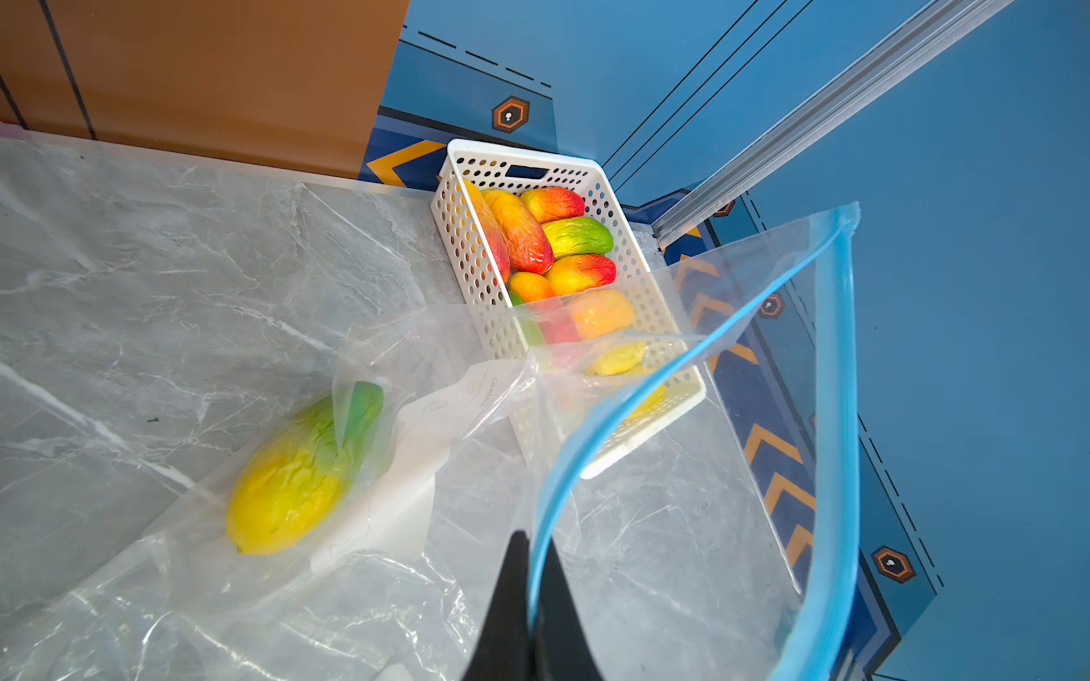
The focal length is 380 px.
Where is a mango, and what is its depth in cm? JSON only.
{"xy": [520, 228], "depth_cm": 45.7}
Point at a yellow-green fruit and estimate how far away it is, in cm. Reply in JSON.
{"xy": [297, 478], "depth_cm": 24.5}
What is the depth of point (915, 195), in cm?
51.2
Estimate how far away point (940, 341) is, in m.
0.500
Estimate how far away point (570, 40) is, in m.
0.371
